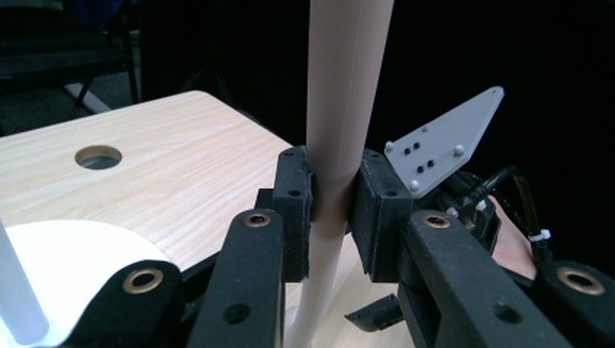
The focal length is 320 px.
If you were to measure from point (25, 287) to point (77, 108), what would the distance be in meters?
1.564

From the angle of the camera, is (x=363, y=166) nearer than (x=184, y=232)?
Yes

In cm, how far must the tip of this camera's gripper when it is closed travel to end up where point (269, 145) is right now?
42.5

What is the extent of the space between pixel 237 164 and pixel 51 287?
257mm

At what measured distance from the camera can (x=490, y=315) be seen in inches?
1.95

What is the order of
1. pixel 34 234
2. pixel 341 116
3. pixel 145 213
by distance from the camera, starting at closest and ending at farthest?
pixel 341 116
pixel 34 234
pixel 145 213

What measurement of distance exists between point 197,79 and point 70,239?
50.73 inches

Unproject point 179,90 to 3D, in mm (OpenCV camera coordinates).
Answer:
(-584, -382, 1433)

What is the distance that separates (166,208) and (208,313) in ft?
1.132

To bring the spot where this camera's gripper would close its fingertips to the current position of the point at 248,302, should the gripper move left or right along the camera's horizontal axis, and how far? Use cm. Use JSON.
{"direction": "left", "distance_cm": 2.0}

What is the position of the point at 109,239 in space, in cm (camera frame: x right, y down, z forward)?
(-18.8, 6.3, 29.8)

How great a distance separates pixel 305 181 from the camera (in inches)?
3.51

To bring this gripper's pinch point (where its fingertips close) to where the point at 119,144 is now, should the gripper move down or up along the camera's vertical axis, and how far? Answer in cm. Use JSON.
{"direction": "up", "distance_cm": 4.2}

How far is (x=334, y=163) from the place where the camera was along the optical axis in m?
0.090

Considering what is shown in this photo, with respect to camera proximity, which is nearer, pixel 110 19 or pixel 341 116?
pixel 341 116

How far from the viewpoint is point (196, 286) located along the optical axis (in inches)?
2.74

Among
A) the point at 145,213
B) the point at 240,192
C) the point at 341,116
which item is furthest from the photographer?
the point at 240,192

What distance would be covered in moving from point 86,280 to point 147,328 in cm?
27.5

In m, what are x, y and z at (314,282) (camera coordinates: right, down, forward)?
(0.003, 0.046, 0.135)

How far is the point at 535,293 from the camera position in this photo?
60 millimetres

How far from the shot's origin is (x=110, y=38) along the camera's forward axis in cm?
111.8

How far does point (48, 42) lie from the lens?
3.115ft

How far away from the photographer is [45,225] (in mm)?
289

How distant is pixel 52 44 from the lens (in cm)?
95.3

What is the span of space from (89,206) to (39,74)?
81.3 centimetres

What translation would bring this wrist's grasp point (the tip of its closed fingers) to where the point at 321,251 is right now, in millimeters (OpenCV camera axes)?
(-5, 27, 6)

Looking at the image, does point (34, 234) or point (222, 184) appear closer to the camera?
point (34, 234)
